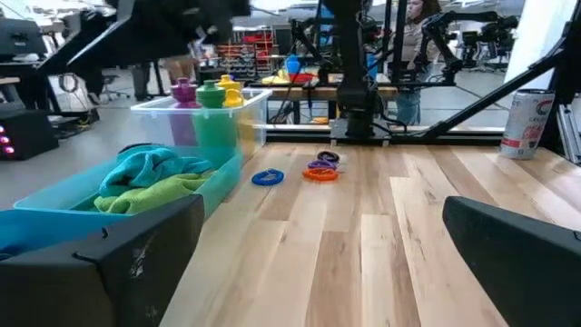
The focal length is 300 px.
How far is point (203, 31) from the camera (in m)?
0.263
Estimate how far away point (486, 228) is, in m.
0.081
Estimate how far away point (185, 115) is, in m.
0.591
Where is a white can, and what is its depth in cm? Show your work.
Position in the image: (533, 100)
Edge pixels: (514, 158), (536, 90)
Apparent span = √((536 − 514)² + (158 − 90)²) = 71 px
Actual span ≈ 14.9 cm
Distance from the camera = focal length × actual span ÷ apparent span = 300 × 14.9 ÷ 71 = 63.0 cm
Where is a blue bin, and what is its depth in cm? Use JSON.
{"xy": [67, 196], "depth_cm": 44.1}
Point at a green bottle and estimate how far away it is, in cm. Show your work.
Position in the image: (214, 122)
Edge pixels: (194, 125), (236, 123)
Apparent span = √((236 − 194)² + (125 − 123)²) = 42 px
Actual span ≈ 8.5 cm
Distance from the camera = focal length × actual span ÷ apparent span = 300 × 8.5 ÷ 42 = 60.7 cm
